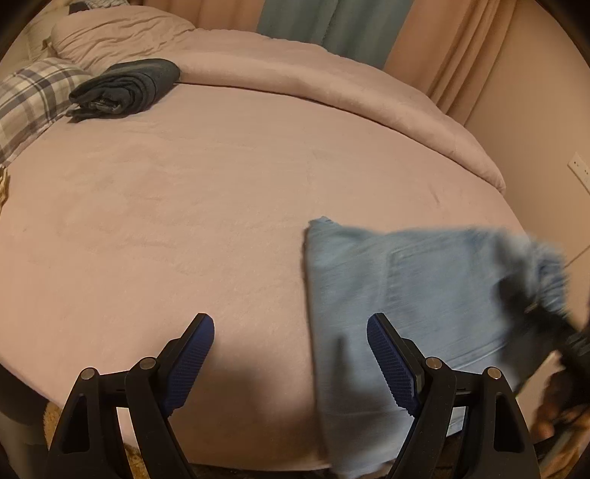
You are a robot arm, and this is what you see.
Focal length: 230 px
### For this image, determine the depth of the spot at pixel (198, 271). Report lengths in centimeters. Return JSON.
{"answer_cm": 18.0}

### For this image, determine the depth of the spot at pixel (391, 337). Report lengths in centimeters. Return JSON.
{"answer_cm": 9.2}

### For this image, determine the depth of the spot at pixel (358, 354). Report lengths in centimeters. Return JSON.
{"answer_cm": 15.2}

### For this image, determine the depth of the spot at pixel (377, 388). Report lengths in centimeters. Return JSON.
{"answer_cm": 13.3}

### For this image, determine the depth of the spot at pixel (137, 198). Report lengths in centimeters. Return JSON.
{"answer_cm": 20.9}

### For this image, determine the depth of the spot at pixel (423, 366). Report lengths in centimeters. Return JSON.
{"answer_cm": 6.9}

